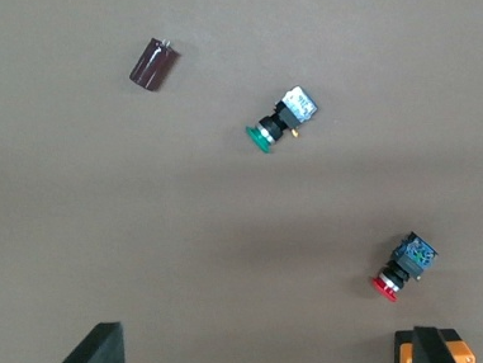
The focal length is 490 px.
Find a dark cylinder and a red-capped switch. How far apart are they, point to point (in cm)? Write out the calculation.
Dark cylinder: at (152, 62), depth ~ 52.1 cm
Red-capped switch: at (403, 268), depth ~ 56.1 cm
Gap in the image plane ~ 35.7 cm
Depth gap = 56.1 - 52.1 = 4.0 cm
Distance = sqrt(gap in the image plane**2 + depth gap**2) = sqrt(35.7**2 + 4.0**2) = 35.9 cm
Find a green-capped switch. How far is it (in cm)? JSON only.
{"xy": [279, 118], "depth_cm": 53.6}
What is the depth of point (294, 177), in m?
0.569
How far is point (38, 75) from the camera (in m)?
0.544
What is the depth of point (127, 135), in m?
0.556
